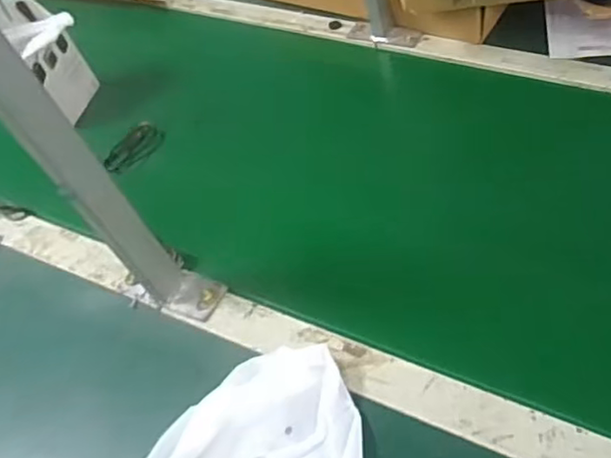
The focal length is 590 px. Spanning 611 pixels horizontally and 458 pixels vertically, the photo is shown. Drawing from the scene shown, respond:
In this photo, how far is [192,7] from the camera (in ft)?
3.125

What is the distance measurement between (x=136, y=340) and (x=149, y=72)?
436 mm

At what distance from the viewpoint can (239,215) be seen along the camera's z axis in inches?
39.07

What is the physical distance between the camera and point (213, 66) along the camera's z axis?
915mm

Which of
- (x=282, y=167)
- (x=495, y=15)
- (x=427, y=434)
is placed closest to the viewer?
(x=427, y=434)

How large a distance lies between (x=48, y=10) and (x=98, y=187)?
0.403 meters

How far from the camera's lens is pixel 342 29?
0.823 meters

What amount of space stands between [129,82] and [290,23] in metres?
0.237

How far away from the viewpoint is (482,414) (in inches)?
18.55

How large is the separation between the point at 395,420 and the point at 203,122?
0.595m

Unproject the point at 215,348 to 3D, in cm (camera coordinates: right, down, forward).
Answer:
(-7.0, 10.0, 58.2)

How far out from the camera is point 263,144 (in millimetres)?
968

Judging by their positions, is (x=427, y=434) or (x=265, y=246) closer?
(x=427, y=434)

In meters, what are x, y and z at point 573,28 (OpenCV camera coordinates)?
(0.361, -0.272, 0.713)

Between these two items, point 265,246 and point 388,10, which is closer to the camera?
point 388,10

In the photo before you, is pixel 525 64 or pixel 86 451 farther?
pixel 525 64

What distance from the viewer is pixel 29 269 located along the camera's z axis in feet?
2.303

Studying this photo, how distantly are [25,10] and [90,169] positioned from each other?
0.414 meters

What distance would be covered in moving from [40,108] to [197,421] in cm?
25.3

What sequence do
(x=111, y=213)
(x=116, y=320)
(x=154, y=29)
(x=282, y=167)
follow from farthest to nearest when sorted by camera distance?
(x=282, y=167)
(x=154, y=29)
(x=116, y=320)
(x=111, y=213)

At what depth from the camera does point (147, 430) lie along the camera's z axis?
56.0cm

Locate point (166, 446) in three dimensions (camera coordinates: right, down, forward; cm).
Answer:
(-9.0, 15.0, 49.5)

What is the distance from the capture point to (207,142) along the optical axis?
0.955m
